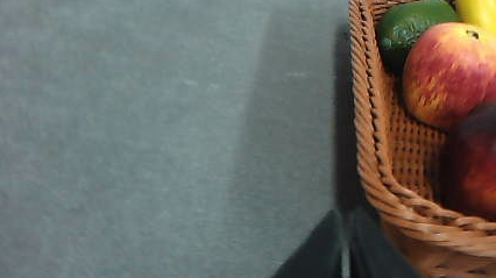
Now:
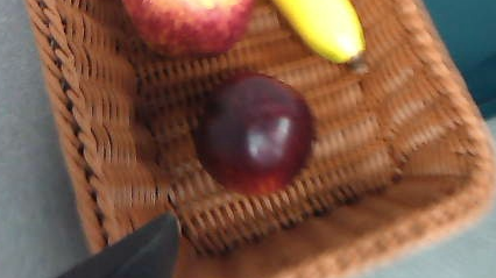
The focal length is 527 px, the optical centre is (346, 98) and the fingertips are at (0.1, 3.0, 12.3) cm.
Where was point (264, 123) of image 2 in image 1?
out of view
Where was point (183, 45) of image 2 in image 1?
[445, 93]
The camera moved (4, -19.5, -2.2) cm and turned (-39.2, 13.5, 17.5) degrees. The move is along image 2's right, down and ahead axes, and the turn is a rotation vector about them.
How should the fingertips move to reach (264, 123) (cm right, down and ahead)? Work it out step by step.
Match in image 1: out of view, so can't triangulate
Depth: about 24.9 cm
Right of the camera = (x - centre x) * depth / focal length = (264 - 346) * 24.9 / 527 = -3.9 cm
Down from the camera = (y - centre y) * depth / focal length = (123 - 98) * 24.9 / 527 = 1.2 cm
Offset = (right, down, depth) - fingertips = (-3.9, 1.2, 24.9) - (0.1, 3.0, 12.3) = (-4.0, -1.8, 12.6) cm
Would the fingertips close on that exact spot? no
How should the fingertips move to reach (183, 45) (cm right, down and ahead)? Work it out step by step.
Match in image 1: (445, 93)
Lens distortion: small
Corrected for the turn = (445, 93) rotated by (39.2, -13.5, -17.5) degrees = (251, -352)
Parallax in y = -352 - 45 = -397 px
Pixels from centre = -352 - 98 = -450 px
Depth = (focal length * move down - pixels from centre * move ahead) / parallax = (527 * (-19.5) - (-450) * (-2.2)) / (-397) = (-10276.5 - 990) / (-397) = -11266.5 / (-397) = 28.4 cm
Right of the camera = (x - centre x) * depth / focal length = (183 - 346) * 28.4 / 527 = -8.8 cm
Down from the camera = (y - centre y) * depth / focal length = (45 - 98) * 28.4 / 527 = -2.9 cm
Offset = (right, down, depth) - fingertips = (-8.8, -2.9, 28.4) - (0.1, 3.0, 12.3) = (-8.9, -5.9, 16.1) cm
Would the fingertips close on that exact spot? no
